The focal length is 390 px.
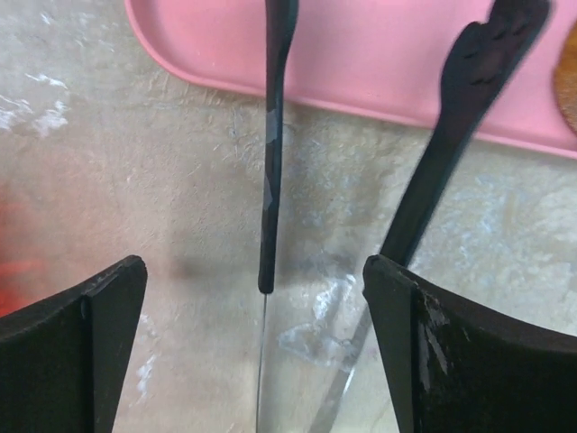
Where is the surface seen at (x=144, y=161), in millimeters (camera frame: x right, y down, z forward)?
(-61, -23, 163)

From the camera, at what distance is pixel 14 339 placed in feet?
0.224

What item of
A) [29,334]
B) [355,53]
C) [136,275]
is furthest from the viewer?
[355,53]

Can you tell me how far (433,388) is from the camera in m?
0.096

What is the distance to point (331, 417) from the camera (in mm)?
198

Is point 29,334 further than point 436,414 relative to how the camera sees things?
No

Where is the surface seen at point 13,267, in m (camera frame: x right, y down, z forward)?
(-0.122, 0.022, 0.162)

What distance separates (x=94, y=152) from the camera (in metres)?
0.159

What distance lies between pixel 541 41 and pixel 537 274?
10.6 cm

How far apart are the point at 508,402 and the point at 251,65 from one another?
0.141m

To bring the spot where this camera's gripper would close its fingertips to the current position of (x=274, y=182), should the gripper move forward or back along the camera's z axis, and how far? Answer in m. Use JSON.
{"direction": "forward", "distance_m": 0.020}

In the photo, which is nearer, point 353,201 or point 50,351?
point 50,351

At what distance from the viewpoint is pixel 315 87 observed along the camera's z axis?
0.543ft

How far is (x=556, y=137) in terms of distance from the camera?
18.3 centimetres

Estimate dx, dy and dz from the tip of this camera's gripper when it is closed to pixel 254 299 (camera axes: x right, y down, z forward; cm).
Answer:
(-0.3, 2.1, 3.2)

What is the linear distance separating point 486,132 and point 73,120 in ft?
0.582

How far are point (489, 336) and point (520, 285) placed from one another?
145mm

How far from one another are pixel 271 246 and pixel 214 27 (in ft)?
0.308

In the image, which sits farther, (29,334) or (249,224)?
(249,224)

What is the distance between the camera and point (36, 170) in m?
0.157

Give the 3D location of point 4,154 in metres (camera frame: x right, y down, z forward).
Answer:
(-0.118, -0.026, 0.154)

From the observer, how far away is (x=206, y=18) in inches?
6.08

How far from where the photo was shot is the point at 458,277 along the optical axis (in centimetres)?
19.3

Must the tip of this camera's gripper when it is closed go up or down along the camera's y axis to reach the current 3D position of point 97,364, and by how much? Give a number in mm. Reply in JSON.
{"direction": "down", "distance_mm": 23}

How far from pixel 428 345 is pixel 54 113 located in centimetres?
16.0

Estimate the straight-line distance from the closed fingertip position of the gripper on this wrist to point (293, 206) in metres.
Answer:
0.038

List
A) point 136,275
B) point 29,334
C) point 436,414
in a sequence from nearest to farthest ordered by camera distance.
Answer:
point 29,334
point 436,414
point 136,275
